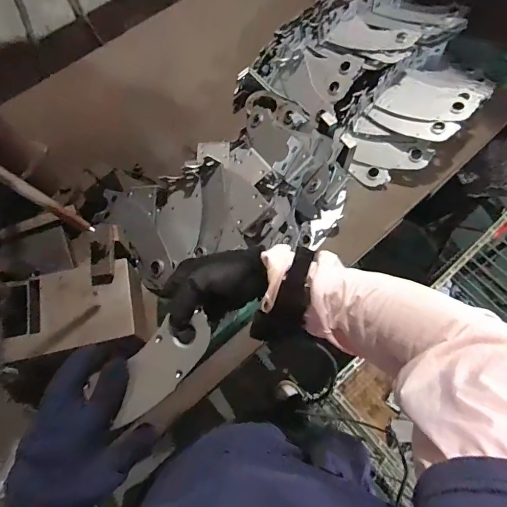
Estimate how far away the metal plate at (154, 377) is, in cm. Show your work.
Edges: (206, 320), (111, 428)
True size ≈ 14.7 cm
Size in the image = sqrt((206 - 111)^2 + (428 - 320)^2) = 144 px
Focal length ≈ 390 px
Depth = focal length * true size / size in the image = 390 * 14.7 / 144 = 39.8 cm
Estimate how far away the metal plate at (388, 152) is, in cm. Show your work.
Edges: (353, 152), (432, 158)
True size ≈ 15.6 cm
Size in the image = sqrt((432 - 353)^2 + (158 - 152)^2) = 79 px
Depth = focal length * true size / size in the image = 390 * 15.6 / 79 = 77.0 cm
